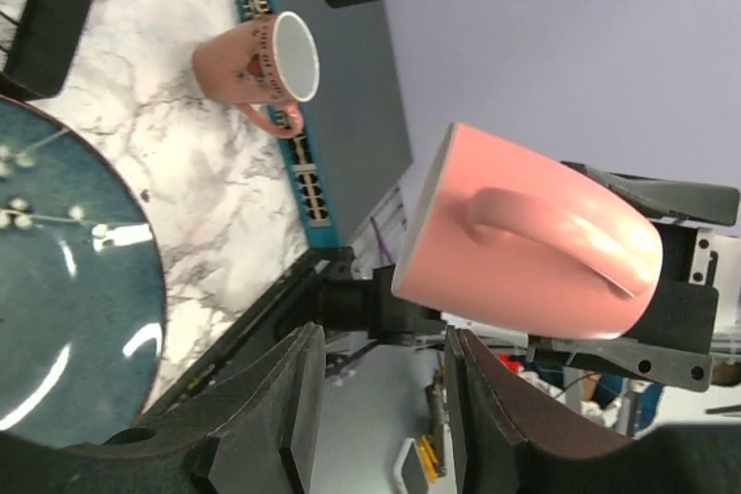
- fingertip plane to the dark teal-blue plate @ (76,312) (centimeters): 8.6
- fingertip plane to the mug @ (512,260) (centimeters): 4.9
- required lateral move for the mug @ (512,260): right
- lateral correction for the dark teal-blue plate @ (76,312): left
